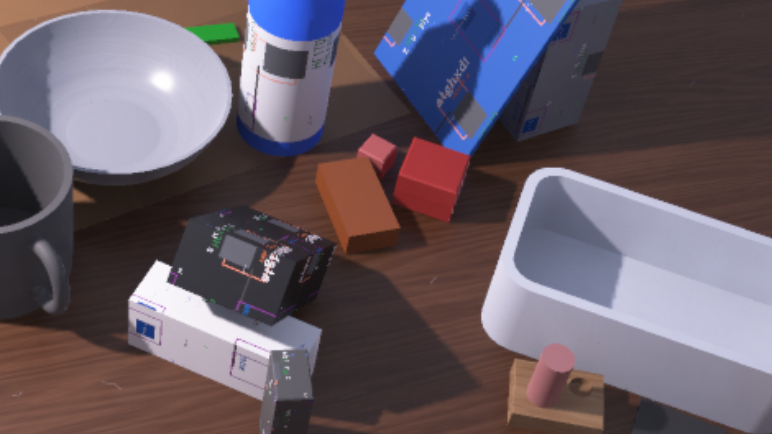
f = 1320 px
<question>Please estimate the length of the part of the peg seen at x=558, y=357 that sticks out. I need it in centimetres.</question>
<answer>4.1</answer>
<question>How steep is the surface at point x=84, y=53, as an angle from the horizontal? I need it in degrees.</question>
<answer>50</answer>
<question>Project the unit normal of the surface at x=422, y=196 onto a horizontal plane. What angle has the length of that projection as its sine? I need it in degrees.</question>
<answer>90</answer>
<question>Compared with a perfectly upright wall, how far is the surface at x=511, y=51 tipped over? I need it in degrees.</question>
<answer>23</answer>
